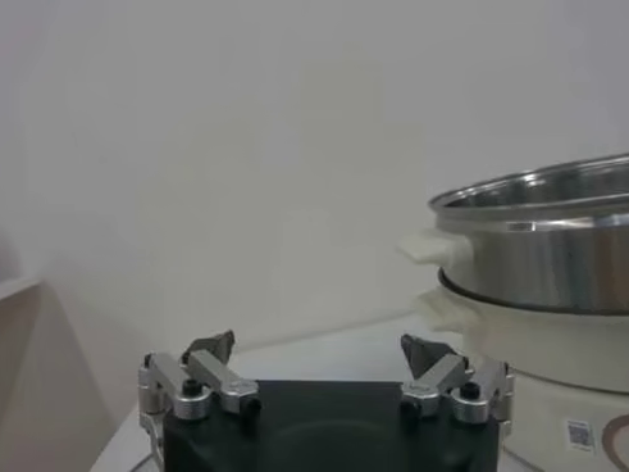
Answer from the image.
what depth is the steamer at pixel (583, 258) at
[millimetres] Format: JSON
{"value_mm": 272}
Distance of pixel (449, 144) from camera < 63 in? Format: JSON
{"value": true}
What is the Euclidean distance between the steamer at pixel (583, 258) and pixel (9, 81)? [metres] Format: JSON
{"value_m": 0.807}
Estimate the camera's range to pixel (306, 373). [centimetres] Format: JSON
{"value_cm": 59.5}
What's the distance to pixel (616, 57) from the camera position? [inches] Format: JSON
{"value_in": 26.9}
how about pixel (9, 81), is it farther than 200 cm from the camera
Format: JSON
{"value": false}
